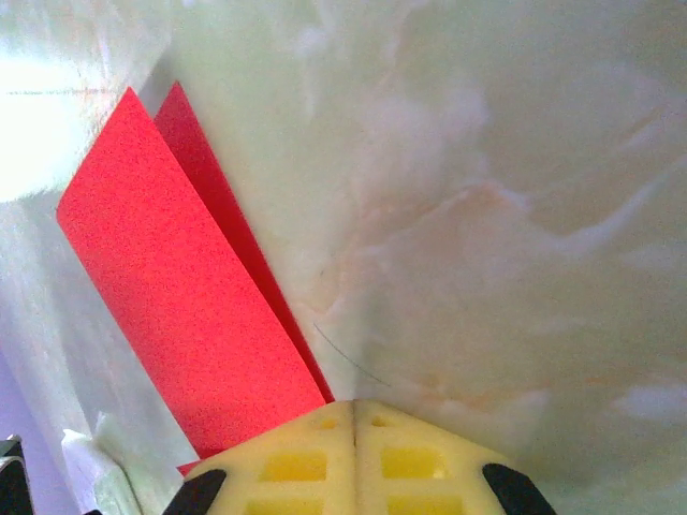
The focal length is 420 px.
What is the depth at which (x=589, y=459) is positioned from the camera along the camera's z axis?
0.062 metres

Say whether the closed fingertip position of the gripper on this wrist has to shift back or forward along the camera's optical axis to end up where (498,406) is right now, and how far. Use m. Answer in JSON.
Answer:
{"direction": "back", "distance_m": 0.023}

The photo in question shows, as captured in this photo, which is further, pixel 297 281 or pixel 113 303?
pixel 113 303

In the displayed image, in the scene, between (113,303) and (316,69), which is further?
(113,303)

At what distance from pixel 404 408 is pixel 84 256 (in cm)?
13.1

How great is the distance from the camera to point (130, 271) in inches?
5.42

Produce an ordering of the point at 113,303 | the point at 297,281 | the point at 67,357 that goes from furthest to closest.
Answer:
the point at 67,357, the point at 113,303, the point at 297,281

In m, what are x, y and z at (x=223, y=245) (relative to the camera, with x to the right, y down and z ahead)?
(-0.031, -0.003, 0.107)

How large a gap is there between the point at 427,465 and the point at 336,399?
0.103ft

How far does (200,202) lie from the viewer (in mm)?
107

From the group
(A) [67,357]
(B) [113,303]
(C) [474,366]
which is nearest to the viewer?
(C) [474,366]

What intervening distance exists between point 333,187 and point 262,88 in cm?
2.5

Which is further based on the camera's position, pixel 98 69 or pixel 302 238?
pixel 98 69

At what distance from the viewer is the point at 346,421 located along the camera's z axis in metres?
0.080

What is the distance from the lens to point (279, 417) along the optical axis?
0.377 feet

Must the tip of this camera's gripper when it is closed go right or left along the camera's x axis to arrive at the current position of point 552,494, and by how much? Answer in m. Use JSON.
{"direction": "right", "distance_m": 0.032}

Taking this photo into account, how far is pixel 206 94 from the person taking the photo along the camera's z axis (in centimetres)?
9.4

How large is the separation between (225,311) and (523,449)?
7.9 centimetres

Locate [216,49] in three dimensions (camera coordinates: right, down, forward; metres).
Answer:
(-0.027, -0.044, 0.087)

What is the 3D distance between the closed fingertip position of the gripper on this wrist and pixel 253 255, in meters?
0.045

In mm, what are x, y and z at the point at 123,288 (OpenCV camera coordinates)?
(-78, 10, 145)

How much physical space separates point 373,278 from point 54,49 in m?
0.140

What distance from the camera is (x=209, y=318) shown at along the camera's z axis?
0.394 feet

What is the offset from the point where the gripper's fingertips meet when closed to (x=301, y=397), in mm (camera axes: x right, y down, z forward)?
(-13, -1, 13)

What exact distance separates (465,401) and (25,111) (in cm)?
20.9

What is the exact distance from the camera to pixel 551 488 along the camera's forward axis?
6.8 cm

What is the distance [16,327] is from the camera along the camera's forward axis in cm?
39.0
